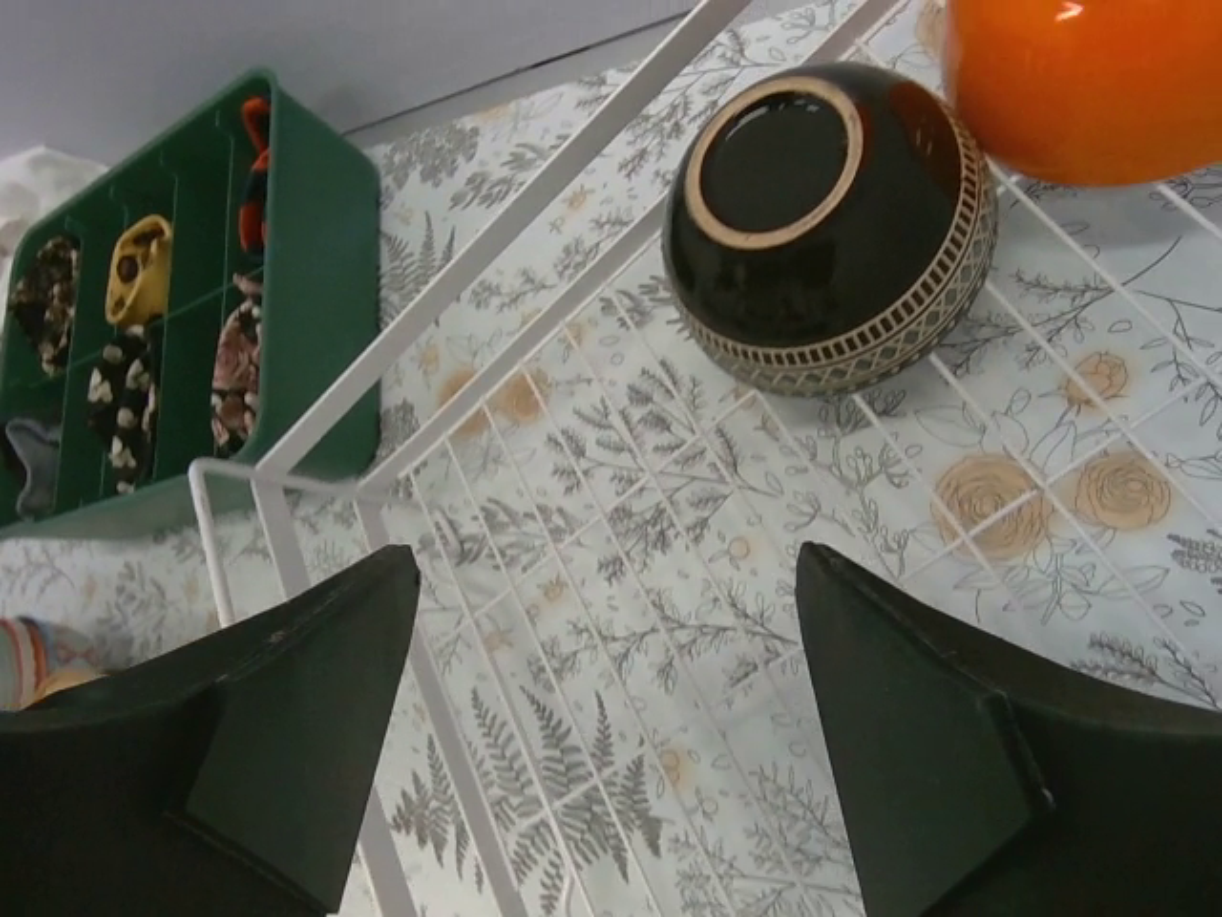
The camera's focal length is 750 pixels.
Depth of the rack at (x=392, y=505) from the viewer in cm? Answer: ~42.2 centimeters
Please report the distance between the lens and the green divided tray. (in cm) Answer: ~48.1 centimeters
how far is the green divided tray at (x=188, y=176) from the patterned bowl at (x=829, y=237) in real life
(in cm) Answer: ~44.9 centimeters
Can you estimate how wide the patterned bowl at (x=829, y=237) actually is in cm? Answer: ~9.9 centimeters
